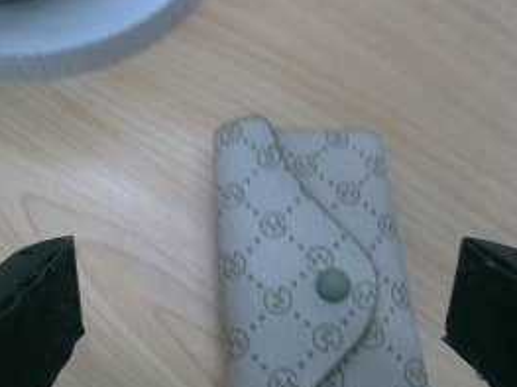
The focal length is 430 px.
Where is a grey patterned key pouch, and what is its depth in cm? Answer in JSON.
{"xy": [325, 370], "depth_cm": 12.1}
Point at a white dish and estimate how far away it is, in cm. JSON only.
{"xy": [48, 36], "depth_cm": 17.3}
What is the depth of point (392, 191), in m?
0.172
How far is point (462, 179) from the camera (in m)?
0.175
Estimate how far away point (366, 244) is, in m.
0.140
